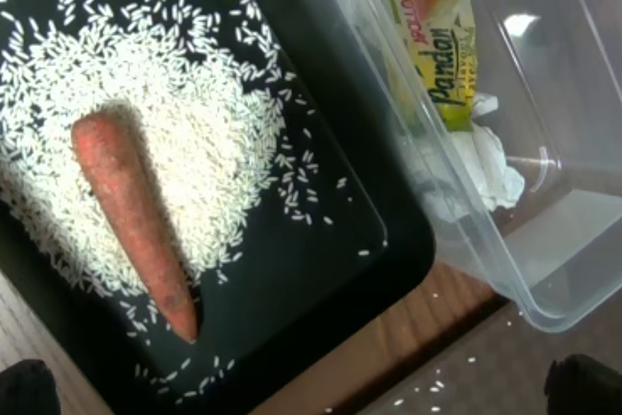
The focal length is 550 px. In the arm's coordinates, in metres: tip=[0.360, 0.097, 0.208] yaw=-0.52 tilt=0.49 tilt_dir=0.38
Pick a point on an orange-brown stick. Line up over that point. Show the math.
Orange-brown stick: pixel (135, 218)
Spot straight below the gripper: (173, 225)
Error right in the picture ≈ -0.020 m
Error up in the picture ≈ 0.007 m
Picture right, in the arm's axes = (cos(yaw), sin(yaw)) = (cos(-0.52), sin(-0.52)) = (0.868, -0.497)
Picture up, in the arm's axes = (-sin(yaw), cos(yaw)) = (0.497, 0.868)
Move = error right × picture right + error up × picture up = -0.020 × (0.868, -0.497) + 0.007 × (0.497, 0.868) = (-0.014, 0.016) m
Goal = tip + move = (0.360, 0.097) + (-0.014, 0.016) = (0.346, 0.113) m
Distance to move = √((-0.014)² + 0.016²) = 0.021 m
Lined up before moving (within 0.02 m)? 0.021 ≥ 0.02, so no
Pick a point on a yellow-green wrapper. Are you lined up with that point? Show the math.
Yellow-green wrapper: pixel (432, 32)
Spot straight below the gripper: (173, 225)
Error right in the picture ≈ 0.129 m
Error up in the picture ≈ 0.104 m
Picture right, in the arm's axes = (cos(yaw), sin(yaw)) = (cos(-0.52), sin(-0.52)) = (0.868, -0.497)
Picture up, in the arm's axes = (-sin(yaw), cos(yaw)) = (0.497, 0.868)
Move = error right × picture right + error up × picture up = 0.129 × (0.868, -0.497) + 0.104 × (0.497, 0.868) = (0.164, 0.026) m
Goal = tip + move = (0.360, 0.097) + (0.164, 0.026) = (0.524, 0.123) m
Distance to move = √(0.164² + 0.026²) = 0.166 m
Lined up (within 0.02 m)? 0.166 ≥ 0.02, so no
